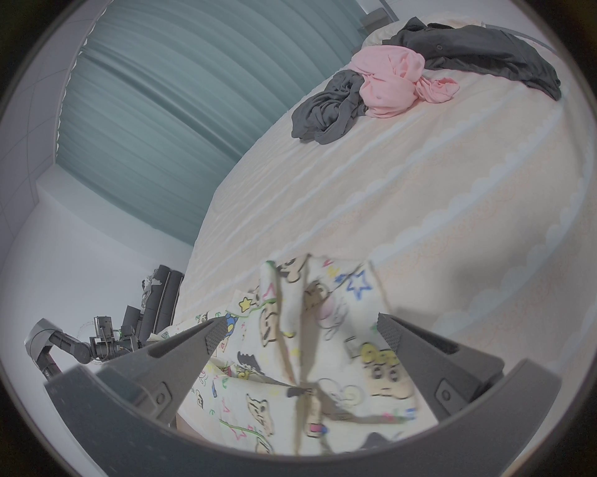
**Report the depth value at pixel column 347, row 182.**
about 209mm

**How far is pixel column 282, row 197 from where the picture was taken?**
about 322mm

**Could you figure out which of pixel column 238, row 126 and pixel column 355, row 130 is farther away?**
pixel column 238, row 126

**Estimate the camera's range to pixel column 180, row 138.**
about 1138mm

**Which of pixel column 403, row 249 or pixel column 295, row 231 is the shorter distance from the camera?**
pixel column 403, row 249

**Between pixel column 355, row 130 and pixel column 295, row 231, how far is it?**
about 220mm

